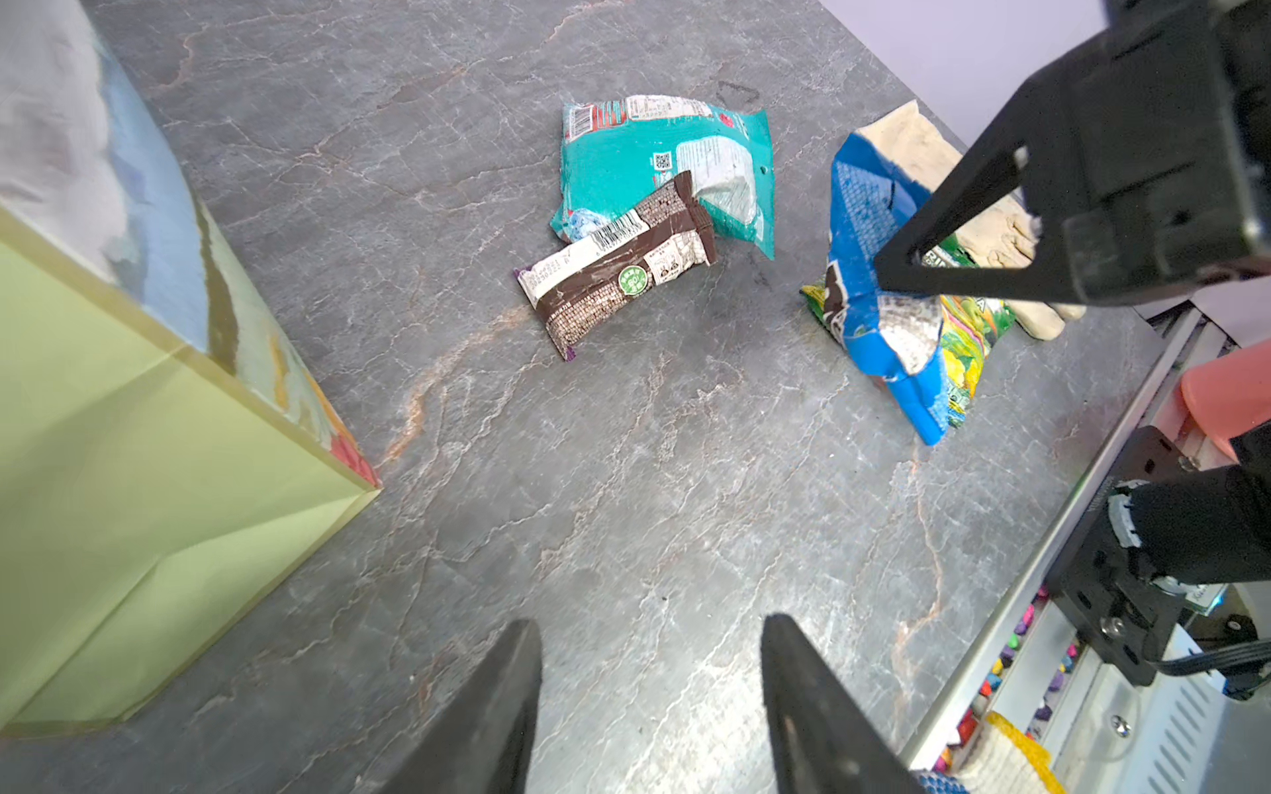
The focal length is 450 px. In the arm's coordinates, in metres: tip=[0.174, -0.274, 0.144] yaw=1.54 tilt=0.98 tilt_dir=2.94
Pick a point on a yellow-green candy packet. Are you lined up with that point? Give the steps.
Yellow-green candy packet: at (970, 345)
Going straight down, the gripper lands at: (569, 648)
Gap right in the image ≈ 0.261 m
Gap up in the image ≈ 0.172 m
Image right, in the arm's axes = (cos(yaw), sin(yaw)) = (cos(1.54), sin(1.54)) = (0.031, 1.000)
Image up, in the arm's axes = (-sin(yaw), cos(yaw)) = (-1.000, 0.031)
Move = gap right * image right + gap up * image up = 0.261 * (0.031, 1.000) + 0.172 * (-1.000, 0.031) = (-0.164, 0.266) m
Target = tip + move = (0.174, -0.274) + (-0.164, 0.266) = (0.010, -0.008) m
Length of the move = sqrt((-0.164)^2 + 0.266^2) = 0.312 m
Lined up (within 0.02 m)? 0.312 >= 0.02, so no
